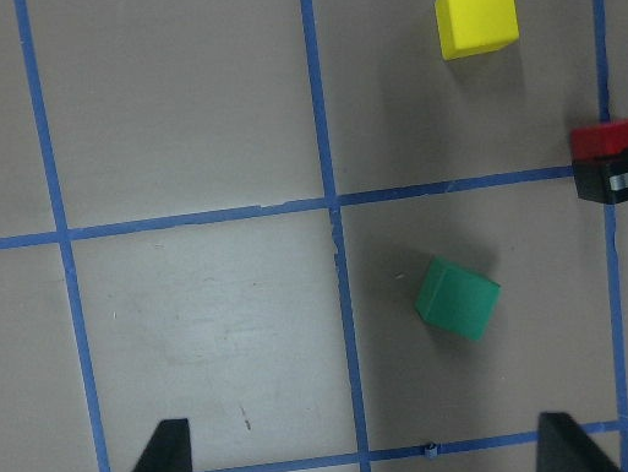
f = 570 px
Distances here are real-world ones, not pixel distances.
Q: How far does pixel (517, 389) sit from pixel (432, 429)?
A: Close to 8.5 centimeters.
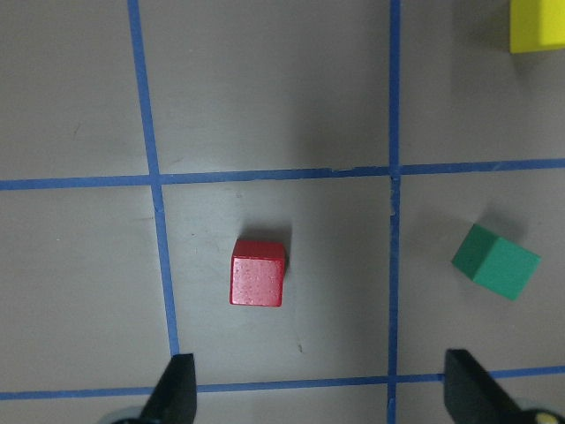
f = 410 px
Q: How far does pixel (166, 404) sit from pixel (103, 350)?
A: Close to 38.5 centimeters.
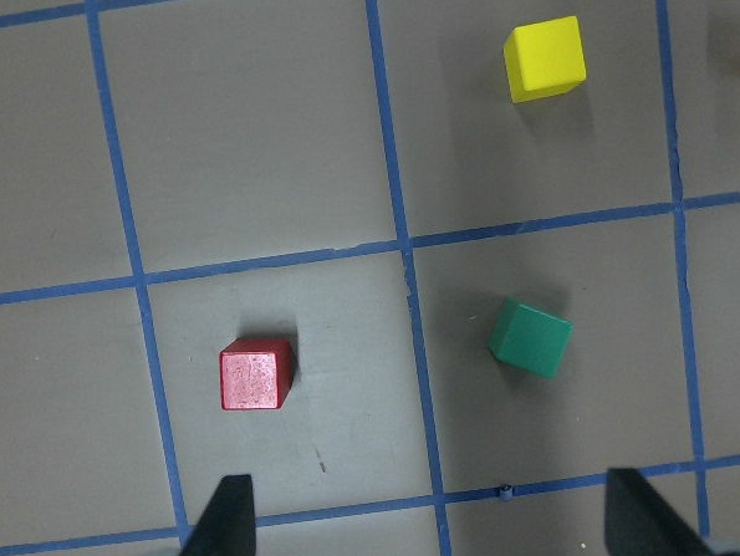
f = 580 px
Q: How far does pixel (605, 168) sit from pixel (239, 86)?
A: Close to 32.4 centimeters.
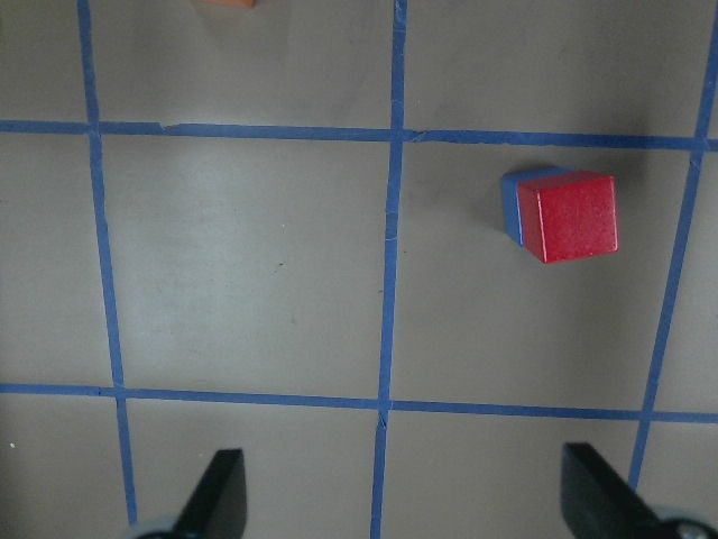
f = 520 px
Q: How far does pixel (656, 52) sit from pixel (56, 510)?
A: Close to 68.5 centimeters.
